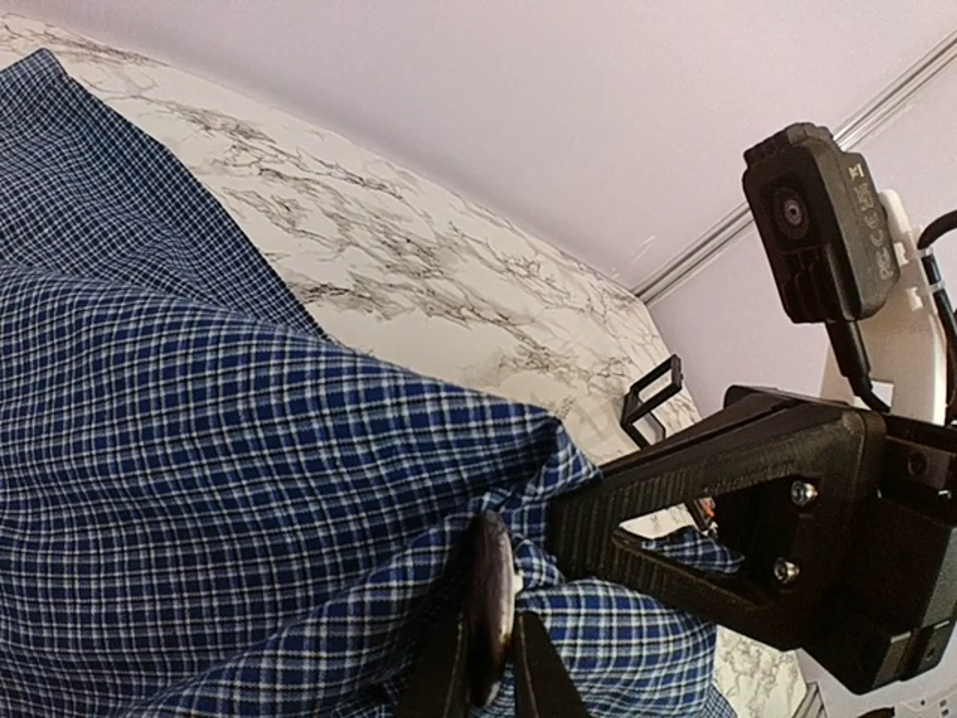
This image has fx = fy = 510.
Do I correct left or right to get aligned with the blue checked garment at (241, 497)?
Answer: Left.
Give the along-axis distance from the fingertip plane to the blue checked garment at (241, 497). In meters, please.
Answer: About 0.035 meters along the axis.
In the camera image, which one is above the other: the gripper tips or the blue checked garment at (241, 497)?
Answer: The blue checked garment at (241, 497) appears above the gripper tips in the camera image.
